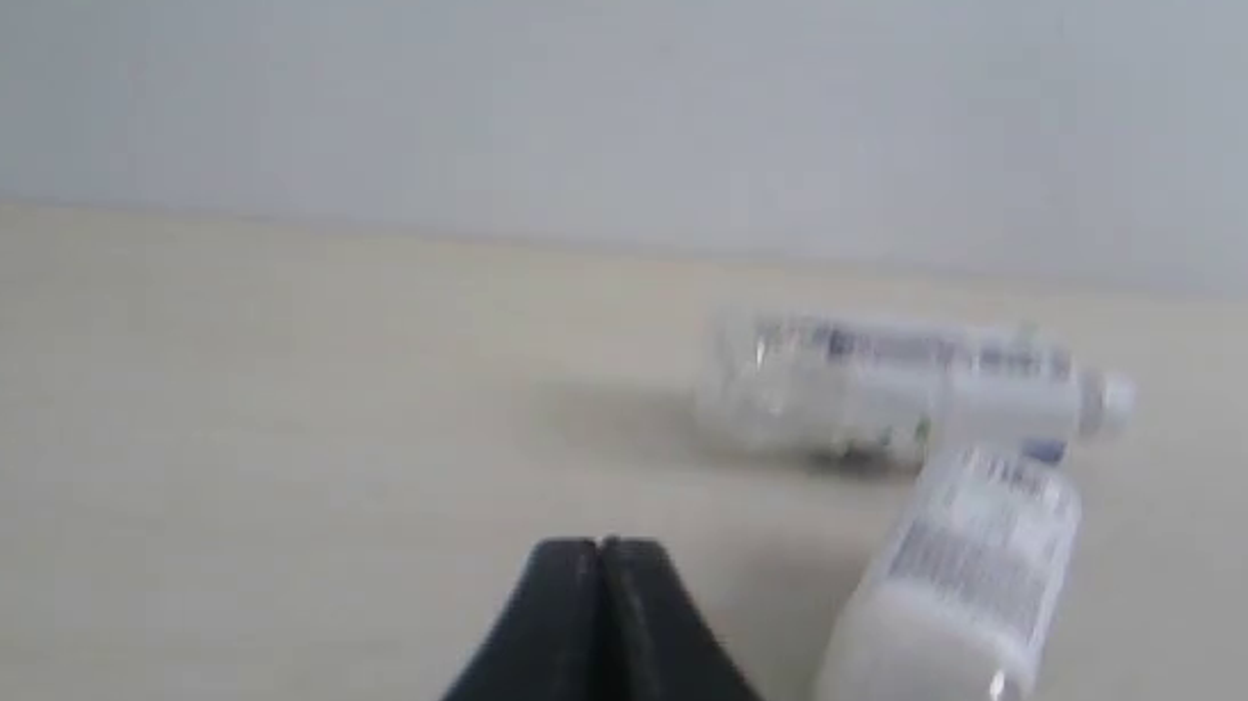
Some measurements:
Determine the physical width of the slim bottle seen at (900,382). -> 6.5 centimeters
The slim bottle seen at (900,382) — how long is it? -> 21.2 centimeters
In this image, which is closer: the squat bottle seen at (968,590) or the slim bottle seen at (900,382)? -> The squat bottle
